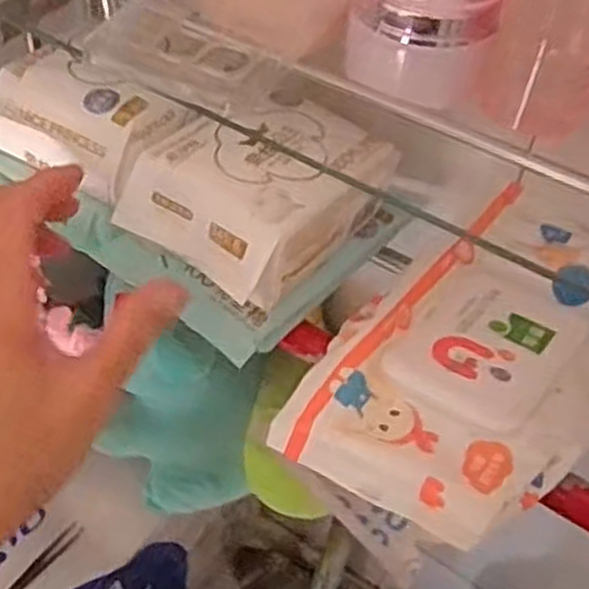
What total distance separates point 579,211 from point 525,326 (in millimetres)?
83

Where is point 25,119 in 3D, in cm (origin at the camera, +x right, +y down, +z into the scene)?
(-13.7, -8.9, 41.5)

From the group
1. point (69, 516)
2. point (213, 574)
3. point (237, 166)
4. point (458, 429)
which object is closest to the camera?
point (458, 429)

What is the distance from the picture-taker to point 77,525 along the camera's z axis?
24.27 inches

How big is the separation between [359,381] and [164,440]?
0.24 meters

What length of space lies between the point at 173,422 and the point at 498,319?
0.25m

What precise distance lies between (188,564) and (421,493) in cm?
45.0

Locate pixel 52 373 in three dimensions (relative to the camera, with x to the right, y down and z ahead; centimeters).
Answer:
(-9.7, 3.2, 32.7)

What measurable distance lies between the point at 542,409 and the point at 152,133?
218 millimetres

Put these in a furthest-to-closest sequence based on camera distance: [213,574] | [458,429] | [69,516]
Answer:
[213,574]
[69,516]
[458,429]

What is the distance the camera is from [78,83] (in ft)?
1.35

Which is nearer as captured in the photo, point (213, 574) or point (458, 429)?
point (458, 429)

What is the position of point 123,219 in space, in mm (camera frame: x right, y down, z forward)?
(-83, -37, 399)

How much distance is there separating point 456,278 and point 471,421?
0.291 ft

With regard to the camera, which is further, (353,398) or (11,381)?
(353,398)

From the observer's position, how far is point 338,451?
0.35 m

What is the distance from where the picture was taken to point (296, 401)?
36.7 cm

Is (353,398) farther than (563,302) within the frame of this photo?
No

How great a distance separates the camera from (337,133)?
417mm

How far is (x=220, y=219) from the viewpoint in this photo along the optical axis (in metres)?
0.38

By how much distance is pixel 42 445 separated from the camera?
32.8cm

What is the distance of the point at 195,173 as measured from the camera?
0.39 metres

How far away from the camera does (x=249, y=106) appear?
0.42m
